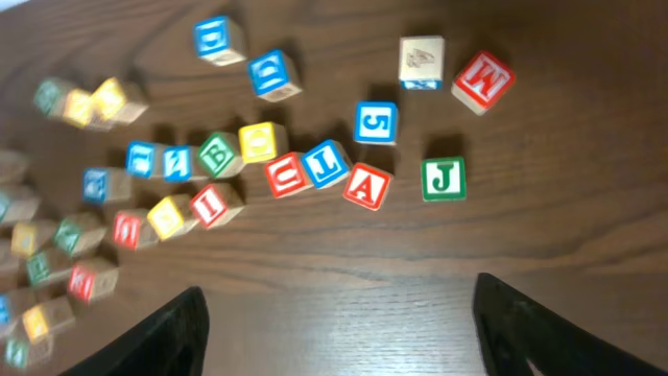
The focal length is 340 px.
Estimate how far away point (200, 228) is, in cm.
33.8
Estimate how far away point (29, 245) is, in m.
0.363
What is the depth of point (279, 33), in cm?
30.6
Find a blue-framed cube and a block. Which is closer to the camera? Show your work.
Blue-framed cube: pixel (326, 162), depth ≈ 26.7 cm
Block: pixel (485, 78), depth ≈ 23.3 cm
Depths: 23.3 < 26.7
Closer to the camera: block
